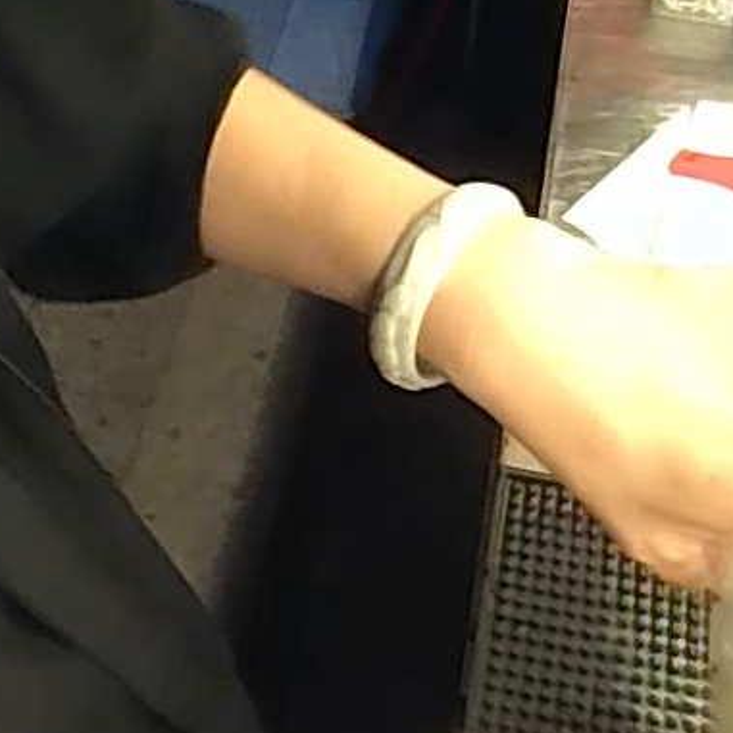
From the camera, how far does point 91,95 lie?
1.032 feet

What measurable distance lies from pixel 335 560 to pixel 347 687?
85 millimetres

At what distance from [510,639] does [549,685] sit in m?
0.026

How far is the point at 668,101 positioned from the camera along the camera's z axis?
694 millimetres

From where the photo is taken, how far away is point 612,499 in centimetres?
30.5

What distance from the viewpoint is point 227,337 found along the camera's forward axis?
5.020ft

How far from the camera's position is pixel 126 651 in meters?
0.340

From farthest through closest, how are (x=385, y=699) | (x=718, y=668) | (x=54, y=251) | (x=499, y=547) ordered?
(x=385, y=699) > (x=499, y=547) > (x=54, y=251) > (x=718, y=668)

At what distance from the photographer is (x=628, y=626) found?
524 mm

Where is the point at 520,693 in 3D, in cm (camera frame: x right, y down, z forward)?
(6.9, 14.6, 52.4)

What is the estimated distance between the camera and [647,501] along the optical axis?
299 mm

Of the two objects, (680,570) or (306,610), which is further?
(306,610)

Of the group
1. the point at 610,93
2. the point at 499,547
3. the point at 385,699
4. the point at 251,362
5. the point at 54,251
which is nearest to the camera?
the point at 54,251

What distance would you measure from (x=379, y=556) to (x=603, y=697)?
308mm

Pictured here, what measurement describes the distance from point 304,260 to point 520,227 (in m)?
0.066

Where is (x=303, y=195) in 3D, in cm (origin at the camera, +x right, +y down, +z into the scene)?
(-1.9, -5.1, 33.1)

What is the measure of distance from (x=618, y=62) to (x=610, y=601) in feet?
1.184

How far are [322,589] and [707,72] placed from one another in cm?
43.9

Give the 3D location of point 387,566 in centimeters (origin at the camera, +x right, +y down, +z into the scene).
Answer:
(1.4, 13.9, 80.6)

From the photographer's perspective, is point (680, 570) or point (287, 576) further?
point (287, 576)

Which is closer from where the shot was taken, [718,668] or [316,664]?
[718,668]

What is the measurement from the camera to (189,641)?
0.404 metres

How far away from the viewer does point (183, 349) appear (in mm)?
1528
